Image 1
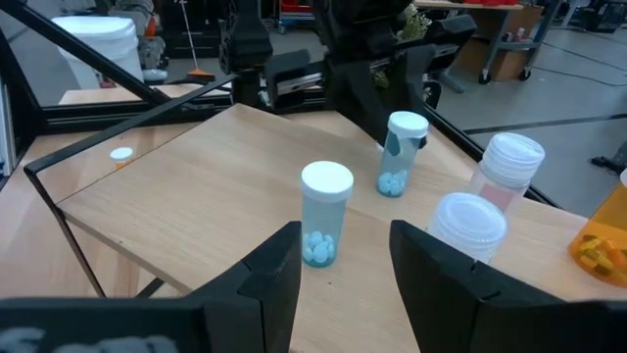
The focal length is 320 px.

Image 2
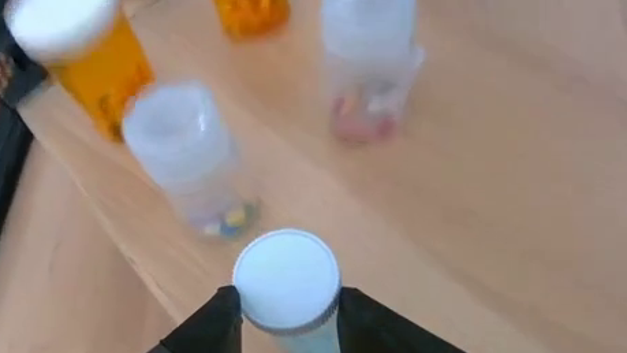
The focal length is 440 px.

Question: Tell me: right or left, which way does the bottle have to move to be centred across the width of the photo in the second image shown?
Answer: Right

